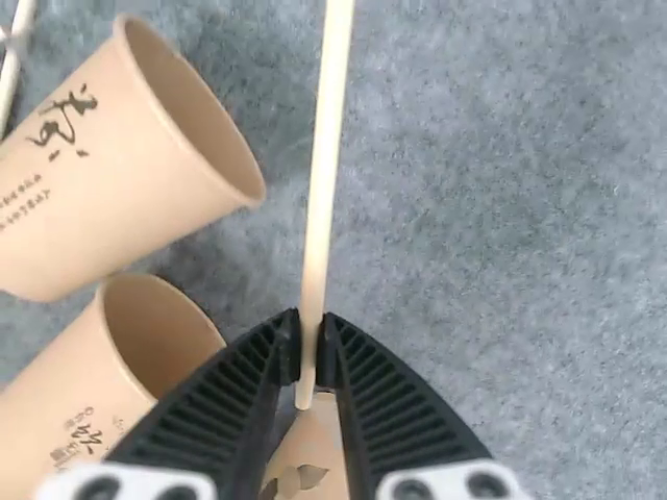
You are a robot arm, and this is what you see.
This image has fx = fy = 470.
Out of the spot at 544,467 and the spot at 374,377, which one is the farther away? spot at 544,467
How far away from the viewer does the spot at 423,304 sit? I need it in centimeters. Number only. 24.0
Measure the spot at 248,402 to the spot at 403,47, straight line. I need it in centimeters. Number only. 17.0
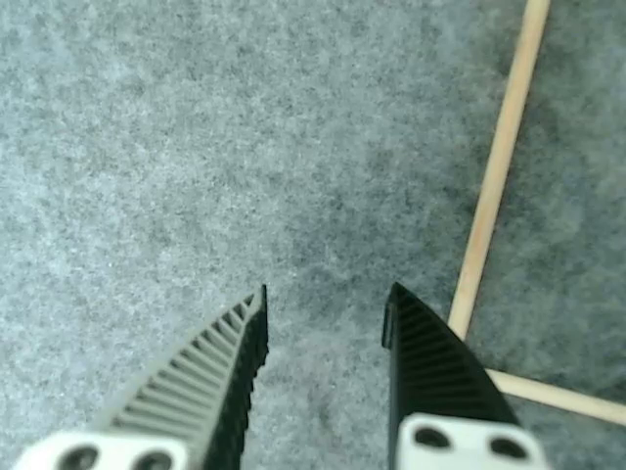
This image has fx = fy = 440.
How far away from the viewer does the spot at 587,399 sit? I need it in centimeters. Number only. 11.9
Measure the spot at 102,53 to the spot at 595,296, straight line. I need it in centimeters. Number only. 14.6
